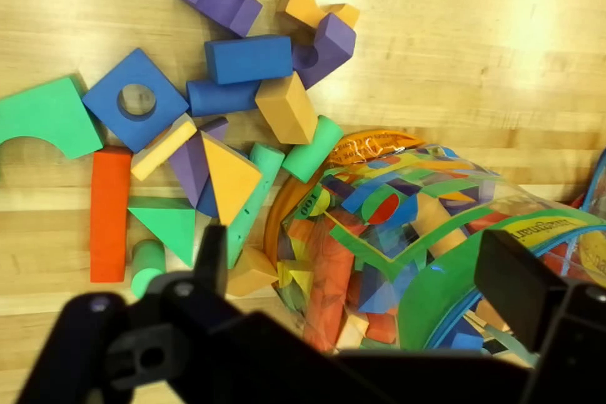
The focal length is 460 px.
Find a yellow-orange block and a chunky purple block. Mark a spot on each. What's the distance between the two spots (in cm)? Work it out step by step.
Yellow-orange block: pixel (282, 99), depth ≈ 45.6 cm
Chunky purple block: pixel (318, 58), depth ≈ 46.5 cm
Offset across the image ≈ 5.6 cm
Depth offset = 46.5 - 45.6 = 0.9 cm
Straight-line distance = √(offset across the image² + depth offset²) = √(5.6² + 0.9²) = 5.7 cm
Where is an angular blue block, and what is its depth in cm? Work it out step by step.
Position in the image: (135, 129)
Edge pixels: (109, 72), (161, 131)
Size in pixels = √((161 - 109)² + (131 - 72)²) = 79 px
Real size ≈ 7.5 cm
Depth = focal length × real size / size in pixels = 460 × 7.5 / 79 = 43.7 cm
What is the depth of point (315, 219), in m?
0.485
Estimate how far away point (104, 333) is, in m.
0.096
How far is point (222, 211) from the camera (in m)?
0.477
